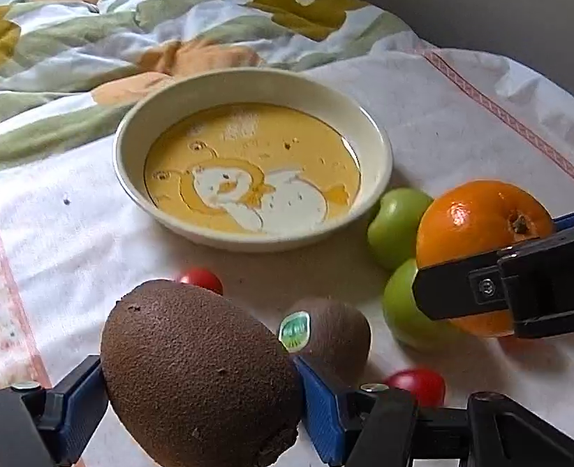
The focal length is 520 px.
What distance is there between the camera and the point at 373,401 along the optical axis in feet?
0.339

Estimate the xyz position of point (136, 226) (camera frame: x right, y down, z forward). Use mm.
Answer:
(-104, -5, 352)

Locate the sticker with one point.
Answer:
[295, 331]

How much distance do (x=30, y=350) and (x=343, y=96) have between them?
1.001 ft

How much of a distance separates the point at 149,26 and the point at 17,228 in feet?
2.148

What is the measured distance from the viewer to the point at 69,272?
1.053ft

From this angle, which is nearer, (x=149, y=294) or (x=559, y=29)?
(x=149, y=294)

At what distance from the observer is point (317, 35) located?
0.921 metres

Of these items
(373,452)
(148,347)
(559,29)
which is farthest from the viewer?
(559,29)

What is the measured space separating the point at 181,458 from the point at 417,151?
1.192ft

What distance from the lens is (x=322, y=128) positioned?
429 mm

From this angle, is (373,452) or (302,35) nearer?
(373,452)

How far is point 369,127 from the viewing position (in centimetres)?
39.7

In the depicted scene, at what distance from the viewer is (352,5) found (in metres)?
0.942

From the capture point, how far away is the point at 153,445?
0.123 m

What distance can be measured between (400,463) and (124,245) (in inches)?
11.63

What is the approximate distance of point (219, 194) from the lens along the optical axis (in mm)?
370

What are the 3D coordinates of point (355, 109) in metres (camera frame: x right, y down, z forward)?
(0.057, -0.099, 0.411)
